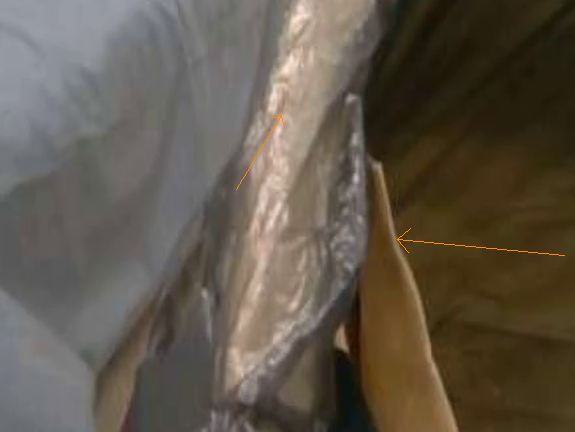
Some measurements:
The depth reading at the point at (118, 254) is 19.7 inches.
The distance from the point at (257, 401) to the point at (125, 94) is 16.2 inches.
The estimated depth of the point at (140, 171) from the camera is 20.5 inches.
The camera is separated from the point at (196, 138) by 24.4 inches.
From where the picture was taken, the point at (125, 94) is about 19.2 inches away.
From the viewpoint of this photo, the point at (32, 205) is 15.2 inches away.
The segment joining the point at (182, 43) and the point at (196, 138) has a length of 2.9 inches.
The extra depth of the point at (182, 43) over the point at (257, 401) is 18.6 inches.
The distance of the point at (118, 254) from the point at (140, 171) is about 2.2 inches.
